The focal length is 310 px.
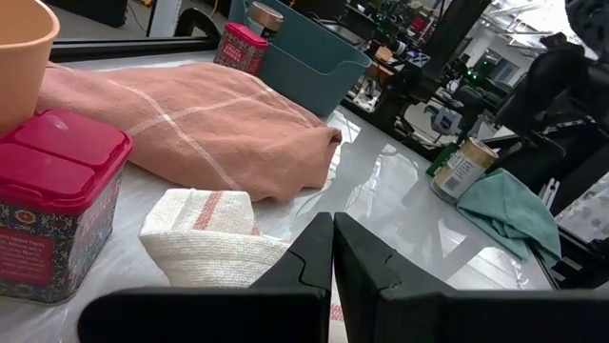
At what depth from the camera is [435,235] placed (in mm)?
454

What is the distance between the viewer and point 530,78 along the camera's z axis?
0.458 m

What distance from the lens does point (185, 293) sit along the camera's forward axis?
1.34 inches

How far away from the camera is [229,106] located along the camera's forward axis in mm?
331

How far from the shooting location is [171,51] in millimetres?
513

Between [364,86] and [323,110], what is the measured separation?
0.420 m

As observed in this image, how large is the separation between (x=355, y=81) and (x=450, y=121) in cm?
23.4

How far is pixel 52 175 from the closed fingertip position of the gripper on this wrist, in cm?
12.3

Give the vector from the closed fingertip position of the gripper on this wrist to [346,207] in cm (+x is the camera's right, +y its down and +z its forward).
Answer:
(4.1, 2.3, 28.7)

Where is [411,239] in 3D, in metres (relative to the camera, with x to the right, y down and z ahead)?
(0.141, 0.088, 0.414)

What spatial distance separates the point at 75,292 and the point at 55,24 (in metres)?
0.139

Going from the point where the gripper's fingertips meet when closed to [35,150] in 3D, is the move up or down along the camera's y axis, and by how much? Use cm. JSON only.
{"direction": "up", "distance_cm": 3.0}

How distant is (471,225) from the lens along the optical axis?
547mm

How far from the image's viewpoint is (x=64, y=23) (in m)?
2.334

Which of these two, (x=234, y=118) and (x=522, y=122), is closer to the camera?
(x=234, y=118)

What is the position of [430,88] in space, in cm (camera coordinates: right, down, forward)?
(25.6, -17.9, 63.6)

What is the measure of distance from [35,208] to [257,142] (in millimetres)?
192

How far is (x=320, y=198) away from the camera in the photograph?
1.249ft

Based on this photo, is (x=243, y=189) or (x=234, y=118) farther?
(x=234, y=118)

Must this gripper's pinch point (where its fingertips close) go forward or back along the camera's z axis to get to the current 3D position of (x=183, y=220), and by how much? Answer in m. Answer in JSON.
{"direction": "forward", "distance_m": 0.047}

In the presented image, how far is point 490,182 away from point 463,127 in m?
0.132

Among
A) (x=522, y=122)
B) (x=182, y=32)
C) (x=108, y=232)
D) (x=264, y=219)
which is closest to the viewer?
(x=108, y=232)

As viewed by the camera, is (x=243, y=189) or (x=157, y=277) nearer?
(x=157, y=277)

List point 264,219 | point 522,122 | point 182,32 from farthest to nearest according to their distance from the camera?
1. point 182,32
2. point 522,122
3. point 264,219

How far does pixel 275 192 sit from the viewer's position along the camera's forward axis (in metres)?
0.299

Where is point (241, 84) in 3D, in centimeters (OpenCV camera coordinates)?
(-8.4, -11.5, 39.2)

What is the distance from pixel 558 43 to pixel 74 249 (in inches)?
23.74
